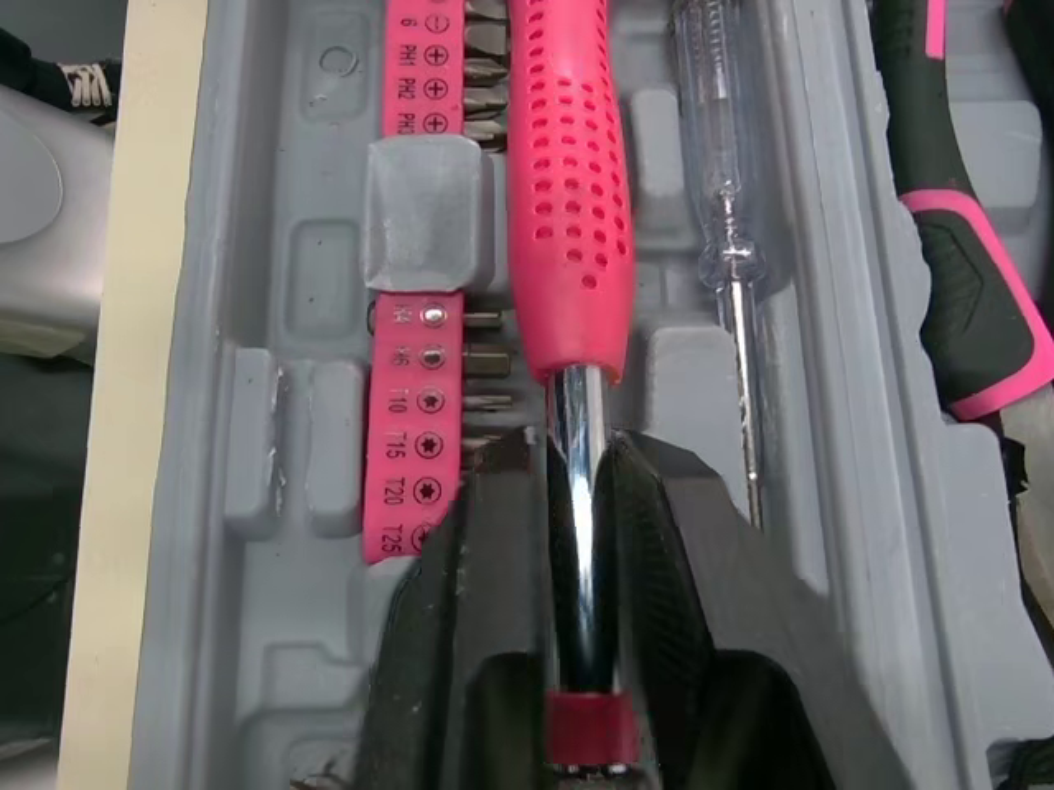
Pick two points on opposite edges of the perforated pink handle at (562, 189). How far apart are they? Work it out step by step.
Actual size ≈ 2.0 cm
Edge pixels: (509, 191), (626, 188)
Size in the image = √((626 − 509)² + (191 − 188)²) = 117 px
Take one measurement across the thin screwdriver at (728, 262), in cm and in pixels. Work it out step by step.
Actual size ≈ 1.2 cm
Edge pixels: (701, 265), (763, 259)
Size in the image = √((763 − 701)² + (265 − 259)²) = 62 px
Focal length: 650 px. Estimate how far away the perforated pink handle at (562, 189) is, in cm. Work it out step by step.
Distance = focal length × actual size / size in the image = 650 × 2.0 / 117 = 11.1 cm
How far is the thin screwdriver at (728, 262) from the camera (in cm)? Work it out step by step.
Distance = focal length × actual size / size in the image = 650 × 1.2 / 62 = 12.6 cm
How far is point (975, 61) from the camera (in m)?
0.140
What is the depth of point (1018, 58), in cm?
13.9
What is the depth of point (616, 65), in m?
0.137
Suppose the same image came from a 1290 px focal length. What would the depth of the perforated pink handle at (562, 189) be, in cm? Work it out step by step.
Distance = focal length × actual size / size in the image = 1290 × 2.0 / 117 = 22.1 cm
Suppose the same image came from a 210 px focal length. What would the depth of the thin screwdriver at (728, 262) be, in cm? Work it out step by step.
Distance = focal length × actual size / size in the image = 210 × 1.2 / 62 = 4.1 cm
